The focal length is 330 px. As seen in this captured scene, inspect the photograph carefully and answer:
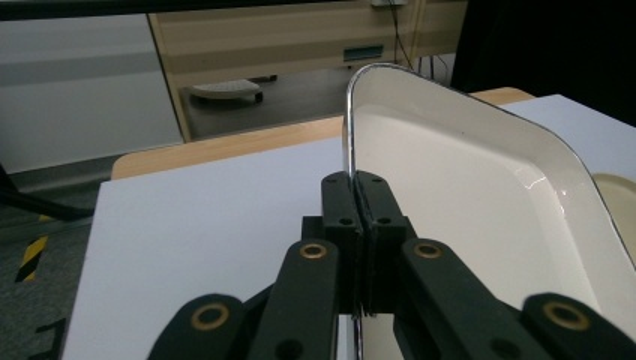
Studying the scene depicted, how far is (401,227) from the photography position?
7.8 cm

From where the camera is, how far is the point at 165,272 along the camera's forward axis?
0.989 feet

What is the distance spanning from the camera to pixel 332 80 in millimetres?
2216

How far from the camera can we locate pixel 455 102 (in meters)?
0.219

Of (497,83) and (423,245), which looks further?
(497,83)

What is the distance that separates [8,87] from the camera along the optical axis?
3.653ft

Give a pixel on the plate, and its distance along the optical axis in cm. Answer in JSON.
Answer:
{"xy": [480, 195], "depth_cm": 20.8}

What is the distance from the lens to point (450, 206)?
19.4cm

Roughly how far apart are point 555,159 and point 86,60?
4.659ft

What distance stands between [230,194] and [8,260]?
1.160 meters

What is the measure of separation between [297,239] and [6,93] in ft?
4.480

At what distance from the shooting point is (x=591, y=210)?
0.689 feet

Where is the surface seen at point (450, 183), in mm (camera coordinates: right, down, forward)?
(83, 2, 204)

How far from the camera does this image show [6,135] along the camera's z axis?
1.190 metres

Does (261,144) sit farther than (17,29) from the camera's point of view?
No

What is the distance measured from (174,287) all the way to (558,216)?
0.308 m

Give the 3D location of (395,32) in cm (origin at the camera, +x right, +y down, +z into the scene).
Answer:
(36.8, -71.1, 156.0)

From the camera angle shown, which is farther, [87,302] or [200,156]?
[200,156]
